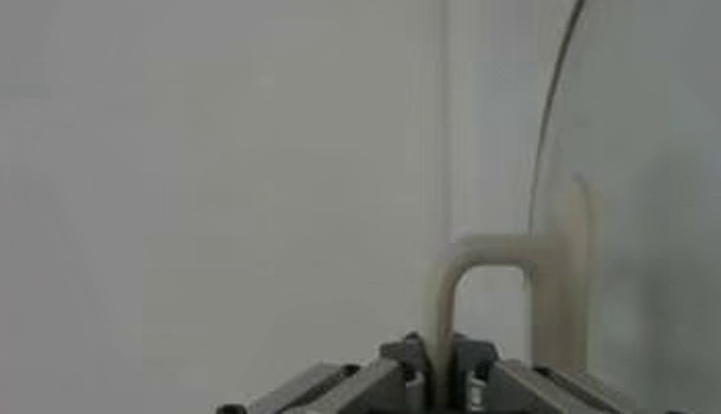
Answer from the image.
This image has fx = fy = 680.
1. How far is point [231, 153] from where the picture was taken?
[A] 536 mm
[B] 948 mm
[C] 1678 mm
[A]
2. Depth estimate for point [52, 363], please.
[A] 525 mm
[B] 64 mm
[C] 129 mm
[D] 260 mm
[A]
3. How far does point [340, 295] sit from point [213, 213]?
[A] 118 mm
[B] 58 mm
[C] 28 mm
[A]
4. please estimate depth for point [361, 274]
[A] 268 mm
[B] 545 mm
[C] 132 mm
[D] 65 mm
[B]
